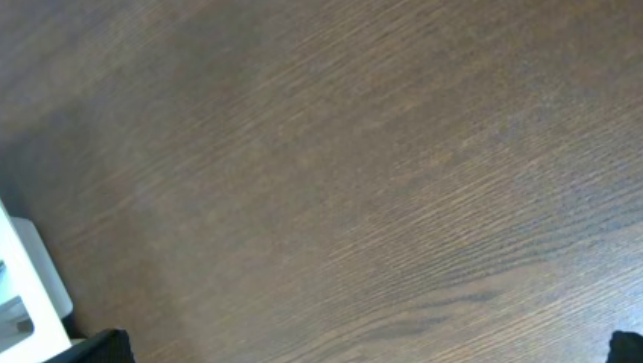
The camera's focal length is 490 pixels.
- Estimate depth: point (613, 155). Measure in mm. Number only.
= 291
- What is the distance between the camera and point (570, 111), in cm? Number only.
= 29.8
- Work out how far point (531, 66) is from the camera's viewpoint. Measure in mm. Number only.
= 305
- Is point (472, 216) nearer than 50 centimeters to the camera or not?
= Yes.
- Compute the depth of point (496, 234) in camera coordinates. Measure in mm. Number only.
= 310
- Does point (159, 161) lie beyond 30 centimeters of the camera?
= Yes.
